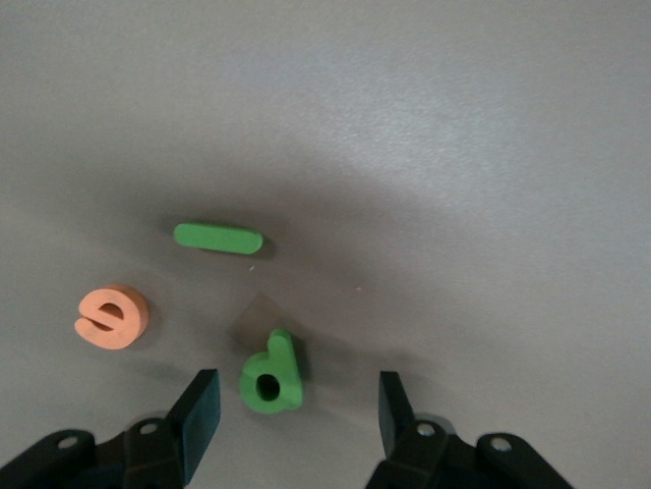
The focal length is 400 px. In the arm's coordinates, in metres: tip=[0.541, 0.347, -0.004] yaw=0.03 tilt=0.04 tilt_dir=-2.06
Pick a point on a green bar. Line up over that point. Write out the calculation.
Green bar: pixel (218, 236)
Where the gripper would land: (302, 389)
Error right in the image ≈ -0.030 m
Error up in the image ≈ 0.065 m
Image right, in the arm's axes = (cos(yaw), sin(yaw)) = (cos(0.03), sin(0.03)) = (1.000, 0.030)
Image up, in the arm's axes = (-sin(yaw), cos(yaw)) = (-0.030, 1.000)
Move = error right × image right + error up × image up = -0.030 × (1.000, 0.030) + 0.065 × (-0.030, 1.000) = (-0.032, 0.064) m
Target = tip + move = (0.541, 0.347) + (-0.032, 0.064) = (0.509, 0.411) m
Distance to move = √((-0.032)² + 0.064²) = 0.072 m
Lined up already (within 0.02 m)? 0.072 ≥ 0.02, so no
